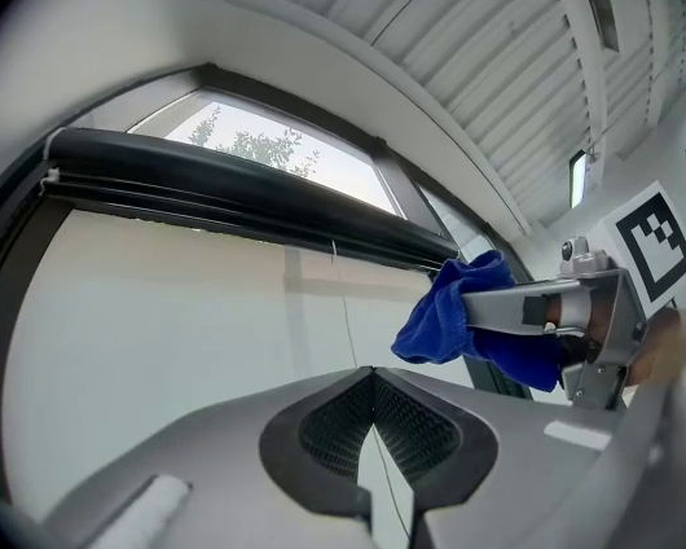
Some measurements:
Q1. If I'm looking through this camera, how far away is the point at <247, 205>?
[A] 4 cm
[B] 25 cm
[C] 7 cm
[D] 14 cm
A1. B

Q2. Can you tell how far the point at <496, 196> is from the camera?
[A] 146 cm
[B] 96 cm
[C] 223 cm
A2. A

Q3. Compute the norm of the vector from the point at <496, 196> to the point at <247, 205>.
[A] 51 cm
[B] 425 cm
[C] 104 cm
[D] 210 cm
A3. D

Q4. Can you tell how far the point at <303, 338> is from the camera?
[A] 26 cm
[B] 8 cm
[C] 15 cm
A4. A

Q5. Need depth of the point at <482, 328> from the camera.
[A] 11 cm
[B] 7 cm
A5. A

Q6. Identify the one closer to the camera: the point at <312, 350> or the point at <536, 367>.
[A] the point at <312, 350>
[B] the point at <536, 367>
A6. B

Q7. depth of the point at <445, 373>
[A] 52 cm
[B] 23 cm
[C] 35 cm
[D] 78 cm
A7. C

